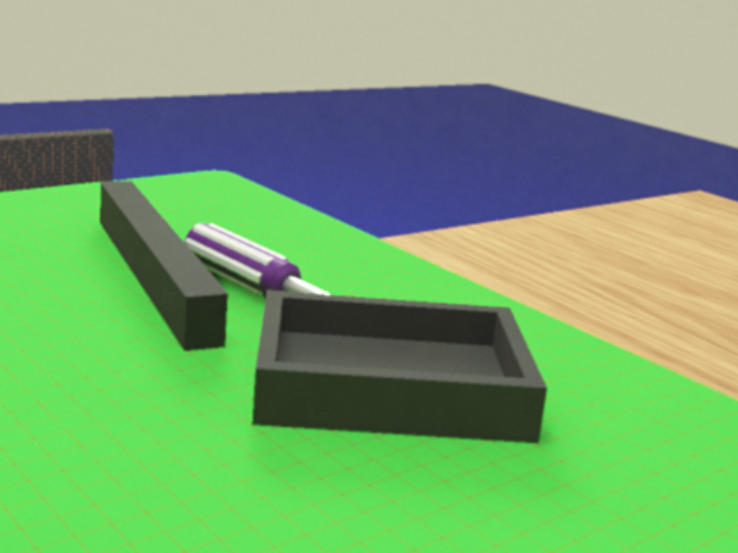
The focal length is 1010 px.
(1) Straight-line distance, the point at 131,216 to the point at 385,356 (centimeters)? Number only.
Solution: 16.2
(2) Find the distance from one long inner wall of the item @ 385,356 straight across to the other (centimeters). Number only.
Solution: 6.2
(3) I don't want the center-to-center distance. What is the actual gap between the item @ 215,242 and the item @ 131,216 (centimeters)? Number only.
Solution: 0.9
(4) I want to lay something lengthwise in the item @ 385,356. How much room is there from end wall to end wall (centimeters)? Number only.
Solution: 8.9
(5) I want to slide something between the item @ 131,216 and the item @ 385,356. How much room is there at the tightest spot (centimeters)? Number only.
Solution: 1.5
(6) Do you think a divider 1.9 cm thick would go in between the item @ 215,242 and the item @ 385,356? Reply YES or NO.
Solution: NO
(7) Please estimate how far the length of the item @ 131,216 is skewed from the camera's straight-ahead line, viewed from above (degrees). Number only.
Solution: 27
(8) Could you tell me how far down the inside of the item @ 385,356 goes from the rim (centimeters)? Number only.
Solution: 1.5
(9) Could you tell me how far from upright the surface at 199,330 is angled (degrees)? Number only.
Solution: 0
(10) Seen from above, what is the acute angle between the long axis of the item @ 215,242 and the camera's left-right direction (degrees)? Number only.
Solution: 46
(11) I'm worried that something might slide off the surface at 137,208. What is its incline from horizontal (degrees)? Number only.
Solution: 0
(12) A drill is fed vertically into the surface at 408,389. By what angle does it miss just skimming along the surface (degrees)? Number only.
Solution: 0
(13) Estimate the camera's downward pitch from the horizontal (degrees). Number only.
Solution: 20
